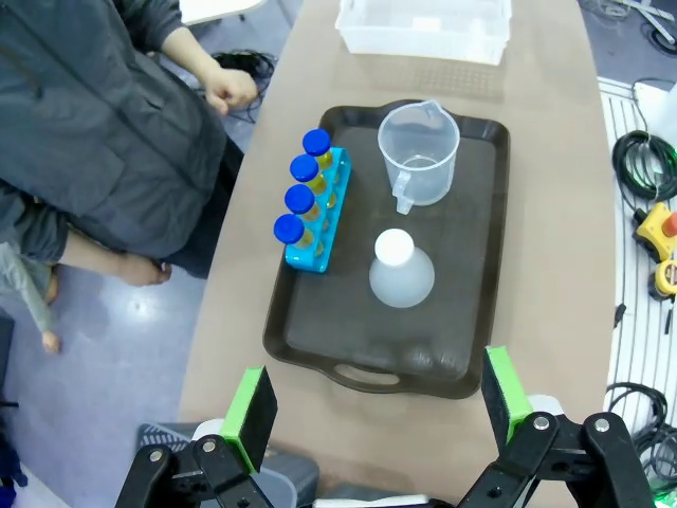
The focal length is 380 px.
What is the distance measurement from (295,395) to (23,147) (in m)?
0.500

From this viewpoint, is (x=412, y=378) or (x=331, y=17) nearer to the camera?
(x=412, y=378)

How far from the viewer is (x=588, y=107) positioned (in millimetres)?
512

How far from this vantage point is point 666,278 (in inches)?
19.58

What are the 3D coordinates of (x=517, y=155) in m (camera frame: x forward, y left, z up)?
(0.520, -0.264, 0.158)

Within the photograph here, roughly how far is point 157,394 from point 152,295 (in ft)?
1.512

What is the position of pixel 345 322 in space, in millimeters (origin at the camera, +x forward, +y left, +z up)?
(506, -6, -82)

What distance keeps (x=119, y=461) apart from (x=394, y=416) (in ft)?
5.659

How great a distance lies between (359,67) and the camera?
622 millimetres

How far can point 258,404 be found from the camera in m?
0.126

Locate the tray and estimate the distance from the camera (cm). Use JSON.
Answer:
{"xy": [318, 338], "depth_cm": 50.9}

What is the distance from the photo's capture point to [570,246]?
46.9 centimetres

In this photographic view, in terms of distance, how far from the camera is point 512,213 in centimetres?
50.0

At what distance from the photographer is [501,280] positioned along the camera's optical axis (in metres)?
0.480

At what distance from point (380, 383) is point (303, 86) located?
510 millimetres

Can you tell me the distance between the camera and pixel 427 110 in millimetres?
442

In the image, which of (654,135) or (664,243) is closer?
(664,243)
